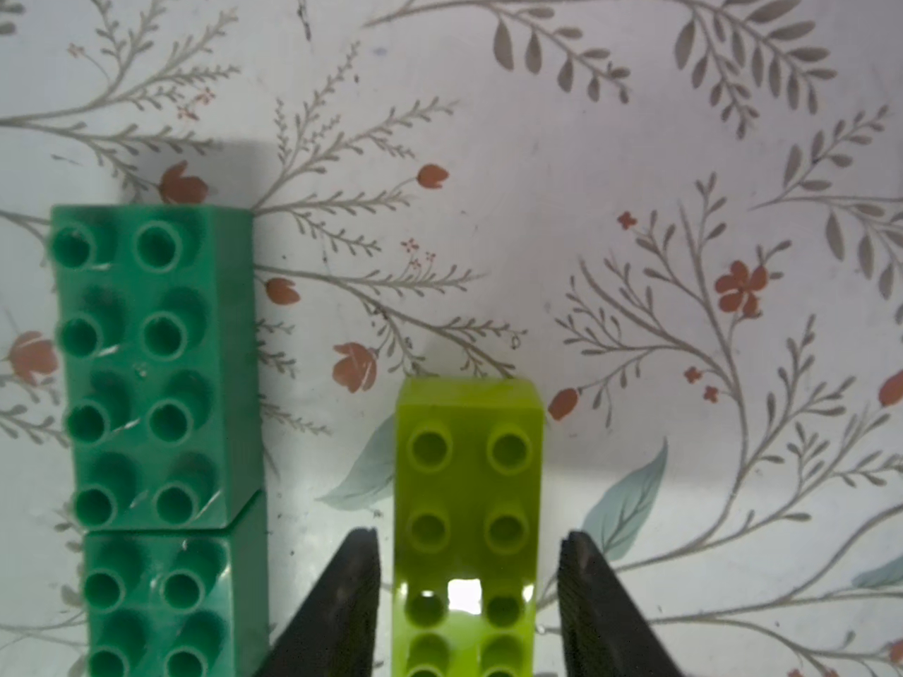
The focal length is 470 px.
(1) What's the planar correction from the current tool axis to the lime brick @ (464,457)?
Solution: 0.1 centimeters to the left, then 1.8 centimeters up
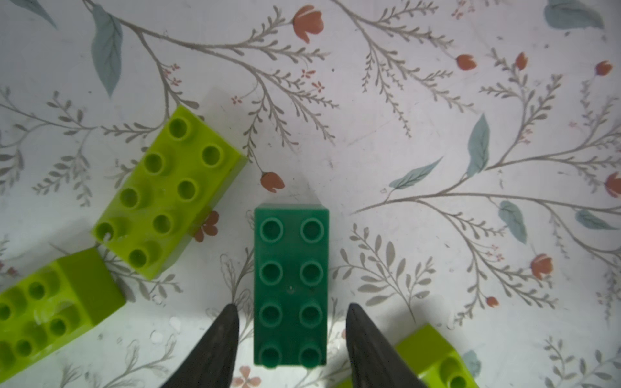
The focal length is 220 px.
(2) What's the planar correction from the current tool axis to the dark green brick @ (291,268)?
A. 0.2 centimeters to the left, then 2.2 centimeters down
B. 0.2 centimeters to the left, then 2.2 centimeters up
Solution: B.
